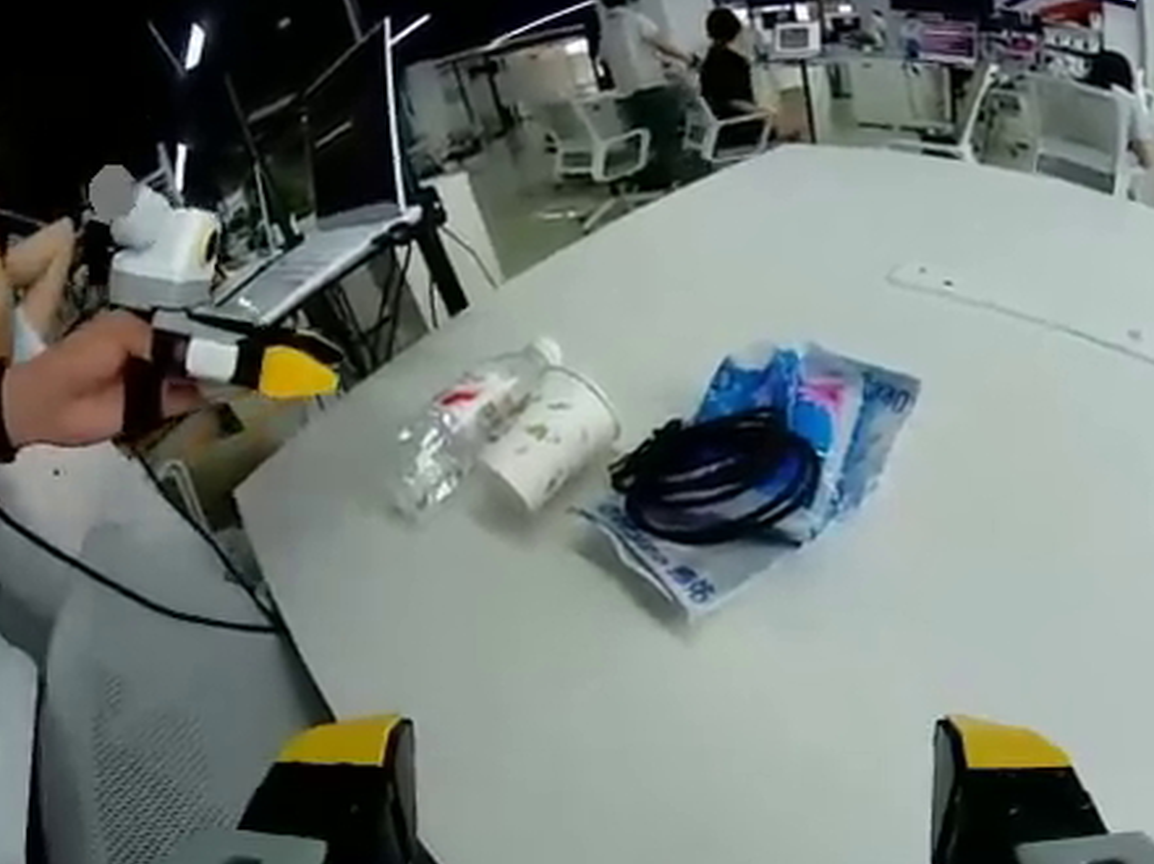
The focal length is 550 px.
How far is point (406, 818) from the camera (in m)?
0.081
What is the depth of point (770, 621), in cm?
26.2
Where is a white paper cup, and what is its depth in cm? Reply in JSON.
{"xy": [566, 422], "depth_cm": 33.2}
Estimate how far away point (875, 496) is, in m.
0.304
